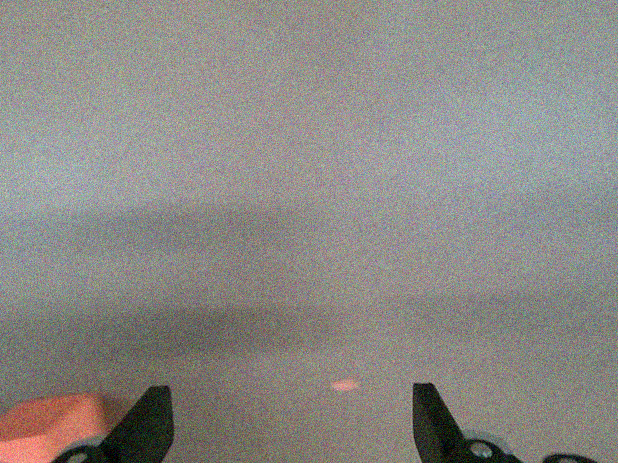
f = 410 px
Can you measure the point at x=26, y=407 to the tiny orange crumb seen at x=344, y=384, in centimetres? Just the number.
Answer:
24.6
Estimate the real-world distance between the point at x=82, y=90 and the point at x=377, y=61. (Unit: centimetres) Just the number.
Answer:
21.6
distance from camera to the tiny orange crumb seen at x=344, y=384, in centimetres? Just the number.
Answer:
32.2
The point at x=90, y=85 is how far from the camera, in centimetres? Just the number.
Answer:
30.6
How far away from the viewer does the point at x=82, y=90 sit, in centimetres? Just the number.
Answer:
30.6
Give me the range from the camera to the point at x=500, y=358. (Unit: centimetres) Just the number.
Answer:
31.3
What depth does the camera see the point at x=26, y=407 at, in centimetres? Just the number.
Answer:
31.6
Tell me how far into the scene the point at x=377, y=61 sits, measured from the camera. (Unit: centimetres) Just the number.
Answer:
29.4
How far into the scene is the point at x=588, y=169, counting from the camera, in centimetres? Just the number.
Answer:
29.4
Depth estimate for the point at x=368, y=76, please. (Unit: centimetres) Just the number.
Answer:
29.5
